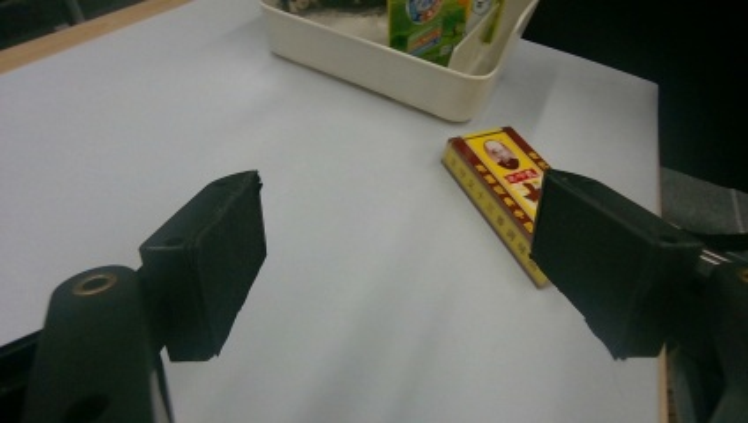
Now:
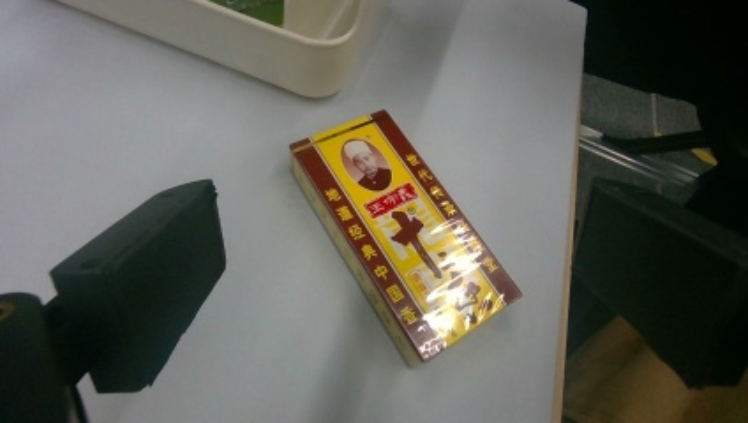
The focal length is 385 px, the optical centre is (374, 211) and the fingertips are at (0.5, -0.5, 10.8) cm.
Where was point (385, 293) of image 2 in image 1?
[523, 227]
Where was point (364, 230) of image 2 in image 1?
[504, 189]
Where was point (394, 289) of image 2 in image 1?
[529, 224]
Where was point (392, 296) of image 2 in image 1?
[528, 228]
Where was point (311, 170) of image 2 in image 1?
[464, 153]
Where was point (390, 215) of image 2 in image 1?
[521, 184]
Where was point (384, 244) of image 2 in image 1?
[519, 199]
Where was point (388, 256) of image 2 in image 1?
[523, 206]
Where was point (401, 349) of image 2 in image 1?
[530, 272]
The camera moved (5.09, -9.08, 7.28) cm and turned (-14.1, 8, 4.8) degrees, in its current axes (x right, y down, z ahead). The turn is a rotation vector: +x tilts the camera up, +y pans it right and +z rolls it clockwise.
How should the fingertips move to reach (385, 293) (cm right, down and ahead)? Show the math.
Match in image 1: (523, 227)
Lens distortion: small
Without the rotation = (523, 227) rotated by (14.1, -8, -4.8) degrees = (463, 122)
Shift in y = 122 - 293 = -171 px
Pixels from centre = 122 - 211 = -89 px
Depth = (focal length * move down - pixels from centre * move ahead) / shift = (385 * (-9.08) - (-89) * 7.28) / (-171) = (-3495.8 - (-647.92)) / (-171) = -2847.88 / (-171) = 16.7 cm
Right of the camera = (x - centre x) * depth / focal length = (385 - 374) * 16.7 / 385 = 0.5 cm
Down from the camera = (y - centre y) * depth / focal length = (293 - 211) * 16.7 / 385 = 3.6 cm
Offset = (right, down, depth) - fingertips = (0.5, 3.6, 16.7) - (0.5, -0.5, 10.8) = (0.0, 4.1, 5.9) cm
Between the fingers? no
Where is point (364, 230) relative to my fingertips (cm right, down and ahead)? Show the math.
Match in image 1: (504, 189)
Lens distortion: small
Without the rotation = (504, 189) rotated by (14.1, -8, -4.8) degrees = (445, 84)
Shift in y = 84 - 230 = -146 px
Pixels from centre = 84 - 211 = -127 px
Depth = (focal length * move down - pixels from centre * move ahead) / shift = (385 * (-9.08) - (-127) * 7.28) / (-146) = (-3495.8 - (-924.56)) / (-146) = -2571.24 / (-146) = 17.6 cm
Right of the camera = (x - centre x) * depth / focal length = (364 - 374) * 17.6 / 385 = -0.5 cm
Down from the camera = (y - centre y) * depth / focal length = (230 - 211) * 17.6 / 385 = 0.9 cm
Offset = (right, down, depth) - fingertips = (-0.5, 0.9, 17.6) - (0.5, -0.5, 10.8) = (-1.0, 1.4, 6.8) cm
Between the fingers? no
